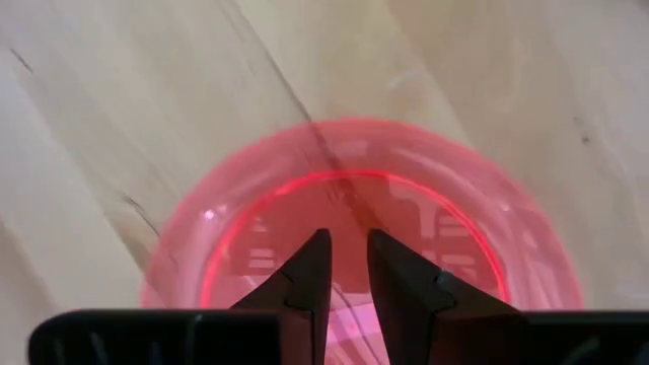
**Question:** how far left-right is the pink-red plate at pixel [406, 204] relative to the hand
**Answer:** Right 0.023 m

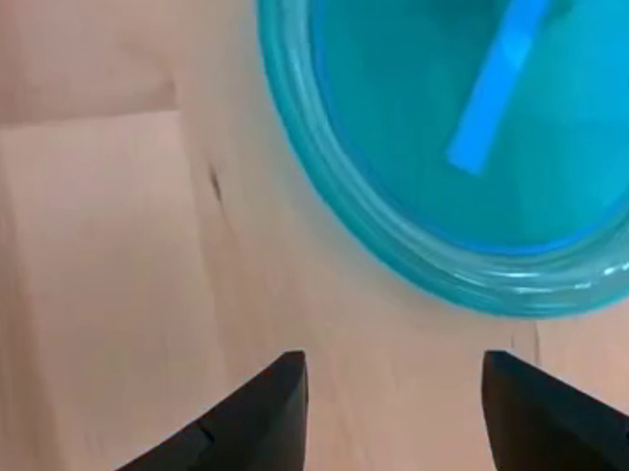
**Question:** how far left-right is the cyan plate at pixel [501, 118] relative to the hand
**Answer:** Right 0.036 m

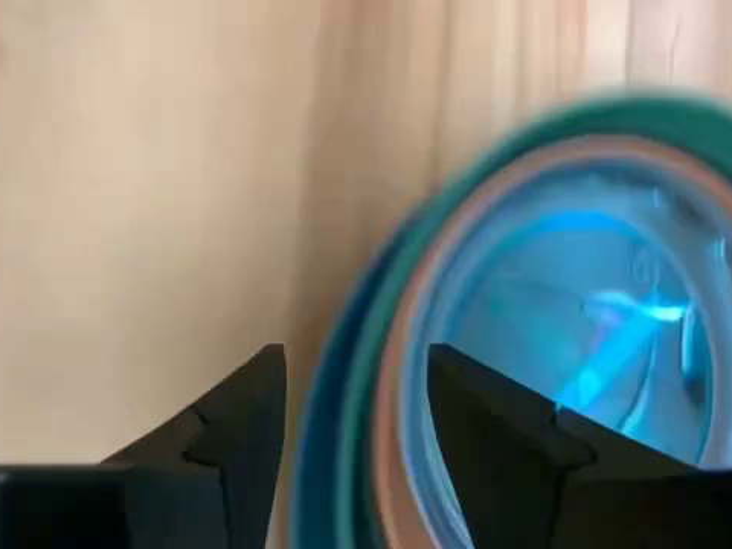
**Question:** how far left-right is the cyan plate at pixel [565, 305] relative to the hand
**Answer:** Right 0.083 m

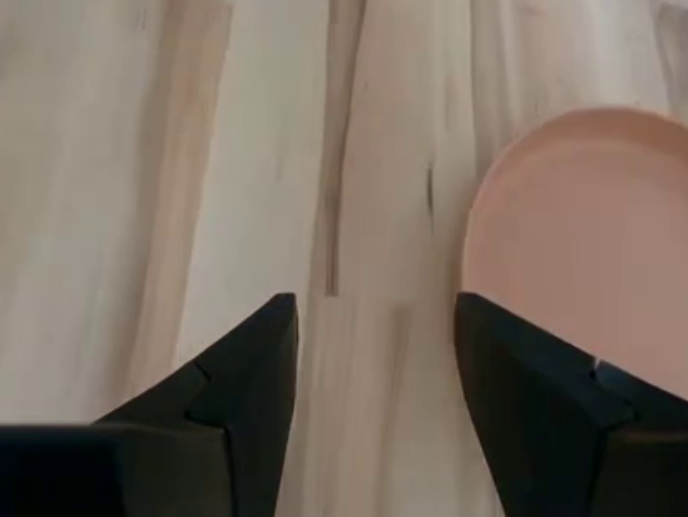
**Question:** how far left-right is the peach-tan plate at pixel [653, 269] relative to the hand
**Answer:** Right 0.130 m

